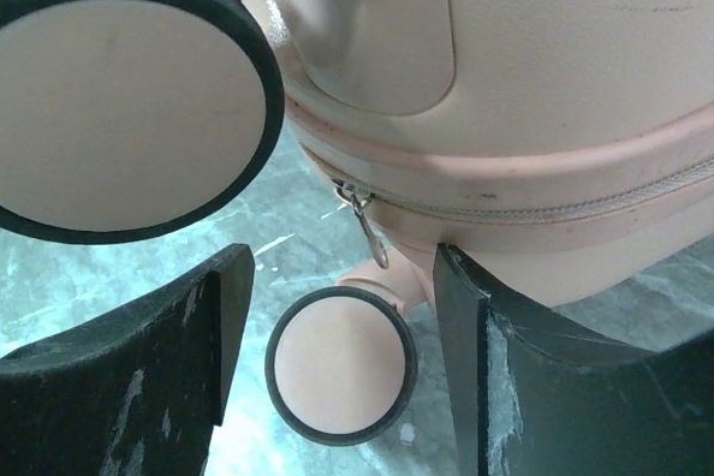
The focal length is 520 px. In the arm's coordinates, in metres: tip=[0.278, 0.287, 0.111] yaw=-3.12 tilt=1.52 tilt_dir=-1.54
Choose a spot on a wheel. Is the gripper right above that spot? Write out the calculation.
Wheel: at (96, 81)
Going straight down, the gripper lands at: (342, 257)
Gap right in the image ≈ -0.018 m
Gap up in the image ≈ -0.012 m (measured parallel to the ground, though from here the point appears above the landing spot)
Image right, in the arm's axes = (cos(yaw), sin(yaw)) = (cos(-3.12), sin(-3.12)) = (-1.000, -0.022)
Image up, in the arm's axes = (-sin(yaw), cos(yaw)) = (0.022, -1.000)
Move = gap right × image right + gap up × image up = -0.018 × (-1.000, -0.022) + (-0.012) × (0.022, -1.000) = (0.018, 0.012) m
Goal = tip + move = (0.278, 0.287) + (0.018, 0.012) = (0.296, 0.299) m
Distance to move = √(0.018² + 0.012²) = 0.022 m
Lined up (within 0.02 m)? 0.022 ≥ 0.02, so no
